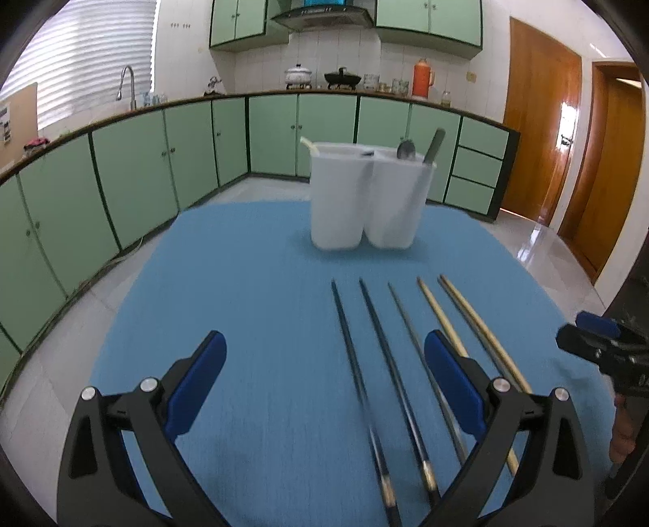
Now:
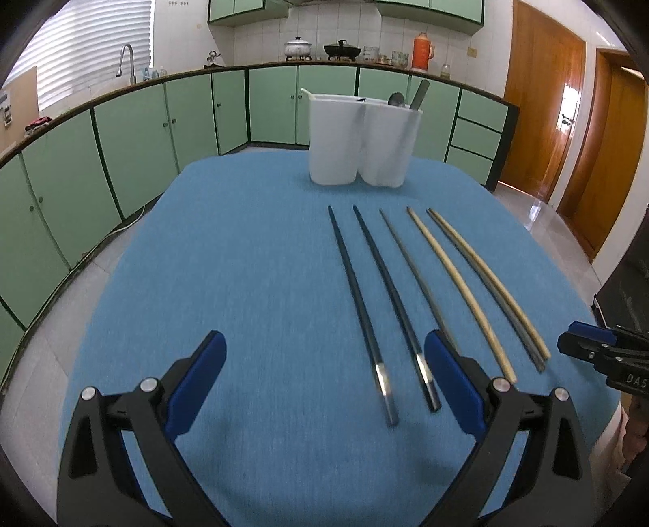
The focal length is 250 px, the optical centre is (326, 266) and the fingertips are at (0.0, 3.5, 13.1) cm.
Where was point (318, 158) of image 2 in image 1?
[321, 219]
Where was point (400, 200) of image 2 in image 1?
[410, 267]
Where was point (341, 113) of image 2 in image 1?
[347, 171]
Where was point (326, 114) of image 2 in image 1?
[330, 172]
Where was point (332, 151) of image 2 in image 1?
[336, 211]
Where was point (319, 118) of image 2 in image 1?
[322, 176]
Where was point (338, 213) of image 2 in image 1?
[343, 290]
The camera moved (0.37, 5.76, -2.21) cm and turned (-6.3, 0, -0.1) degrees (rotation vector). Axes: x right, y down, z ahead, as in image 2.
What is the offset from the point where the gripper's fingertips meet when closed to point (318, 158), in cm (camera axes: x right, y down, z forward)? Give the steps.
In image 1: (321, 219)
Lens distortion: too large to triangulate
Estimated depth ≈ 31.4 cm
Right of the camera ≈ -1.0 cm
Down from the camera ≈ -14.6 cm
From the fingertips = (right, down, depth) − fingertips = (-1.0, -14.6, 31.4) − (0.0, 3.5, 13.1) = (-1.0, -18.1, 18.3) cm
Between the fingers? no
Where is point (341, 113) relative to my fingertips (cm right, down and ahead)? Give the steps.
In image 1: (347, 171)
Lens distortion: too large to triangulate
Estimated depth ≈ 26.3 cm
Right of the camera ≈ 1.9 cm
Down from the camera ≈ -18.7 cm
From the fingertips = (right, down, depth) − fingertips = (1.9, -18.7, 26.3) − (0.0, 3.5, 13.1) = (1.9, -22.2, 13.2) cm
Between the fingers? no
